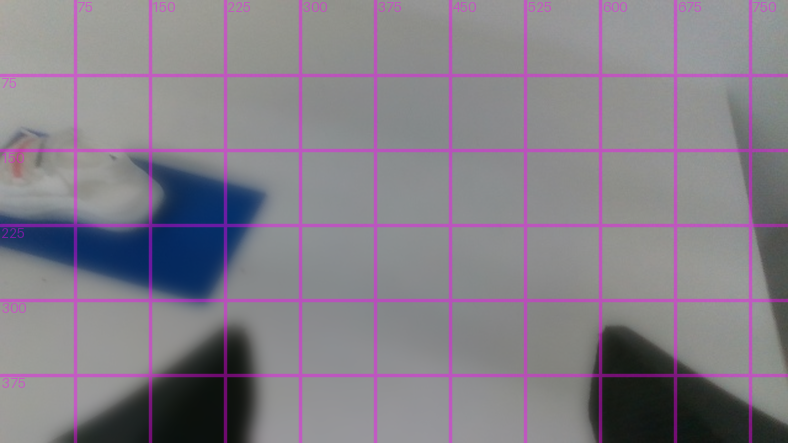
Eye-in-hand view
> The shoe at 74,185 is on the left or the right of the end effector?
left
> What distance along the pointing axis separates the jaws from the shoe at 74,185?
0.244 metres
